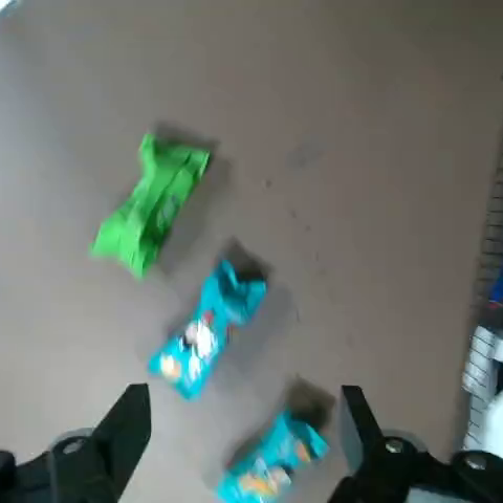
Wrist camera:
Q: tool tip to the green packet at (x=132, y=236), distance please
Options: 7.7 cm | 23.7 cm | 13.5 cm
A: 23.7 cm
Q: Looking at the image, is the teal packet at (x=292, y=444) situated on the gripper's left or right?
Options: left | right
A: right
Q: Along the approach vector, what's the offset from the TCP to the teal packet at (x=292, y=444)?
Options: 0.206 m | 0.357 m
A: 0.206 m
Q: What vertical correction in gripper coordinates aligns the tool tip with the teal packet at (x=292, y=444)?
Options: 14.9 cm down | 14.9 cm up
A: 14.9 cm down
